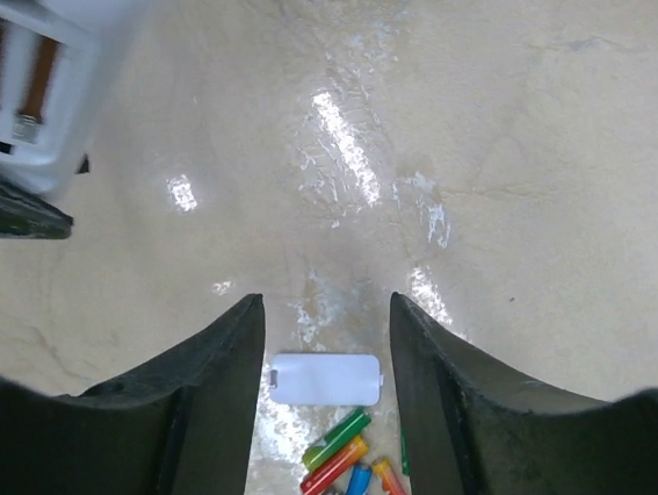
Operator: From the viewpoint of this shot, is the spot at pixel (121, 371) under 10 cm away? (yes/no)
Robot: no
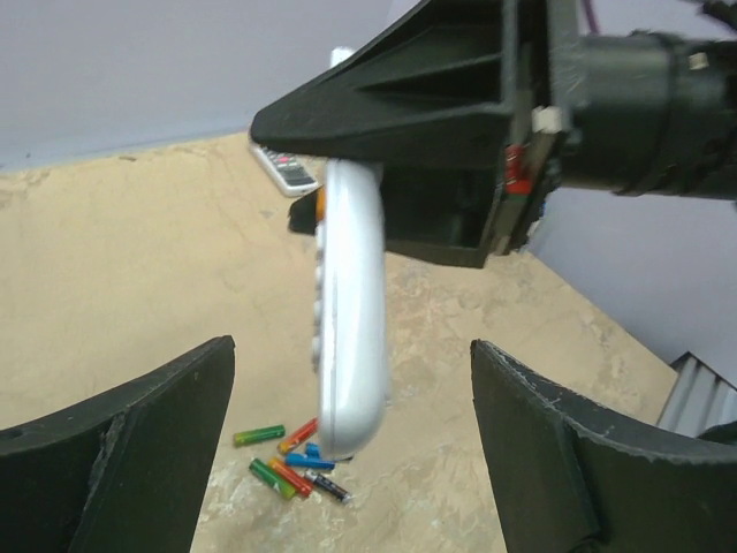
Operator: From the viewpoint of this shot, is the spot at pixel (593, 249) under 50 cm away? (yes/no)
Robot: no
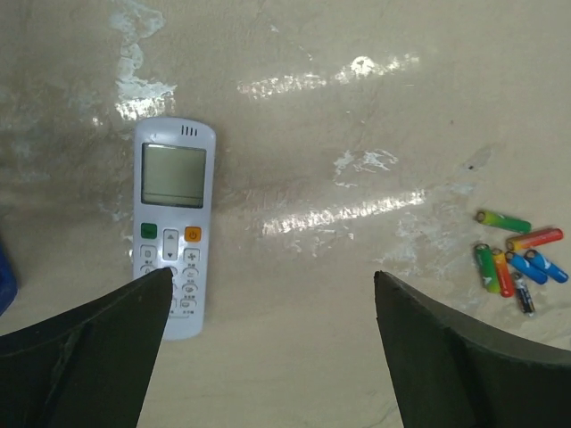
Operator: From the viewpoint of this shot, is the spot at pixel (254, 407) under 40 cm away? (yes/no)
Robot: yes
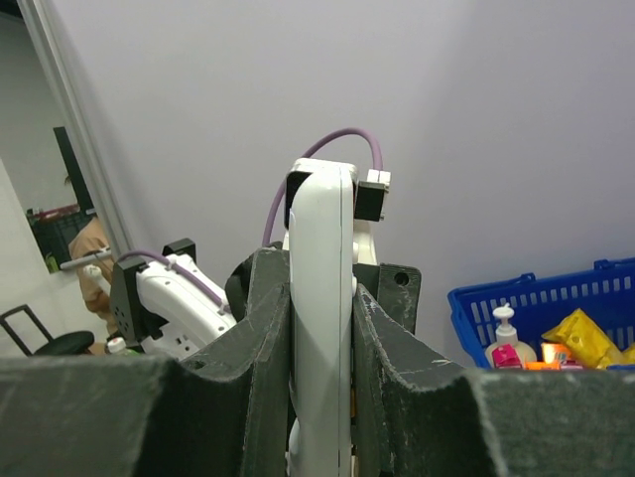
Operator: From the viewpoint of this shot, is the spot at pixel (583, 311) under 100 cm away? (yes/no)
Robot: yes
